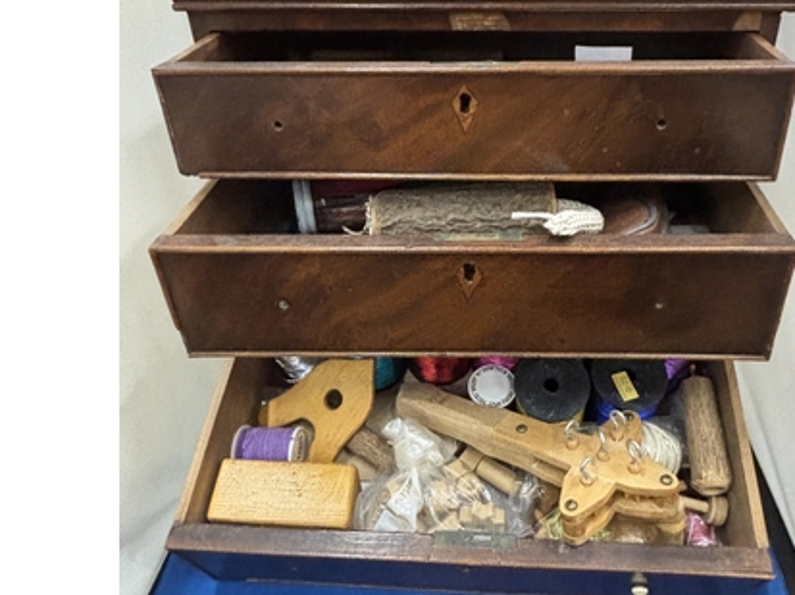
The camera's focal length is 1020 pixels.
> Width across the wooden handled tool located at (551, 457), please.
6.7 cm
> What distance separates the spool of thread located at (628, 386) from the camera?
68.1 cm
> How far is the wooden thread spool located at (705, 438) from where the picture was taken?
65.9 cm
